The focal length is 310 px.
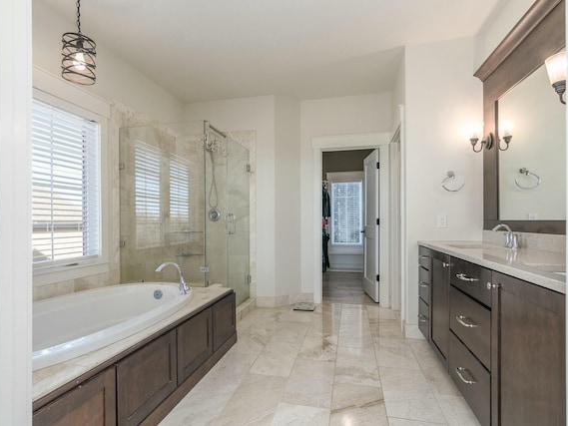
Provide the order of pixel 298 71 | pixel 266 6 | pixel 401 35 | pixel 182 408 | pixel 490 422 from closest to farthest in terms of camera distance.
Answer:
1. pixel 490 422
2. pixel 182 408
3. pixel 266 6
4. pixel 401 35
5. pixel 298 71

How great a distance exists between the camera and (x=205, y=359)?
220 cm

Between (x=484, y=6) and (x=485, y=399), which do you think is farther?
(x=484, y=6)

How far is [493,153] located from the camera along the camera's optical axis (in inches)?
101

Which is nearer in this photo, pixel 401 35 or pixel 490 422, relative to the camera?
pixel 490 422

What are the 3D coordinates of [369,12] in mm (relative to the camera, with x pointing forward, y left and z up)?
(2391, -642, 1509)

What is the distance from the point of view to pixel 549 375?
42.1 inches

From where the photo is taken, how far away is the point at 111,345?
148 centimetres

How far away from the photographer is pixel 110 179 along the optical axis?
109 inches

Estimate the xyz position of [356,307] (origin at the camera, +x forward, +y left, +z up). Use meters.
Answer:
(3.90, -0.89, -1.16)

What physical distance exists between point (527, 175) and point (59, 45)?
11.3 feet

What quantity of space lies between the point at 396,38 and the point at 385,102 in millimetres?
1218

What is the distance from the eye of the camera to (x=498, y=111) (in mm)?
2508

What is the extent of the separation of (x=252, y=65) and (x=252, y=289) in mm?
2568

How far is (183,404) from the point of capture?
1845mm

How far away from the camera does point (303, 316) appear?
11.6 feet

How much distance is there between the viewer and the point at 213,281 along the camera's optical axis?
10.4 feet

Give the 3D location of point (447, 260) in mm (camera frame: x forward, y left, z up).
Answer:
(2123, -1081, -317)

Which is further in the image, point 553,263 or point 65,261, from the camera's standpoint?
point 65,261

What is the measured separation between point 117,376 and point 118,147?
2149mm

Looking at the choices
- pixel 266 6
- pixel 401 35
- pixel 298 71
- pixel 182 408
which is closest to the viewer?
pixel 182 408

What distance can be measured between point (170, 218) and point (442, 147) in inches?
106

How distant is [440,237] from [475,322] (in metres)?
1.27
